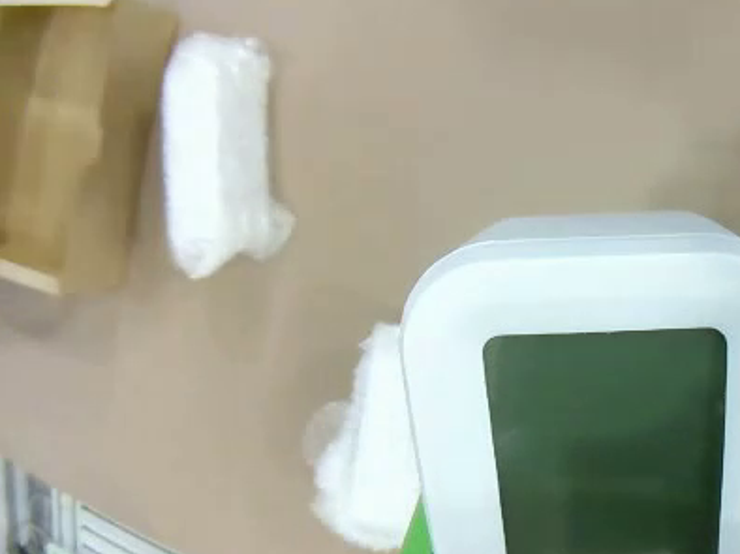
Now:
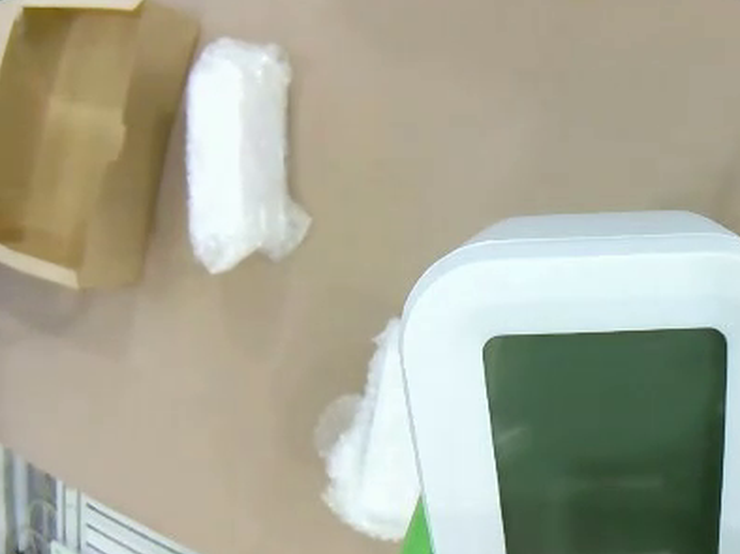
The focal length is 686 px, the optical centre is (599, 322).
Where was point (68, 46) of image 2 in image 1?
[43, 44]
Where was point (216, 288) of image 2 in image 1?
[202, 291]
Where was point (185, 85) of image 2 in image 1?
[161, 83]
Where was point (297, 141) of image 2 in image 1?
[279, 138]
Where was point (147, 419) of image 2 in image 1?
[135, 425]
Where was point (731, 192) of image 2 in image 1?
[731, 186]
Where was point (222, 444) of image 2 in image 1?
[211, 449]
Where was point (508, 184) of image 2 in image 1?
[497, 180]
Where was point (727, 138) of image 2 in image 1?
[727, 129]
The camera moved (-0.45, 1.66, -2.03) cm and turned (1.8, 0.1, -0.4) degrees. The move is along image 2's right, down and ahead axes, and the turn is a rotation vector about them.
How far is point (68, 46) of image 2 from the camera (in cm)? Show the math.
Match in image 1: (43, 44)
Lens distortion: too large to triangulate
Estimated depth: about 49.6 cm
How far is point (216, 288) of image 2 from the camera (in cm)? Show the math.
Match in image 1: (202, 291)
Lens distortion: too large to triangulate
Estimated depth: about 52.3 cm
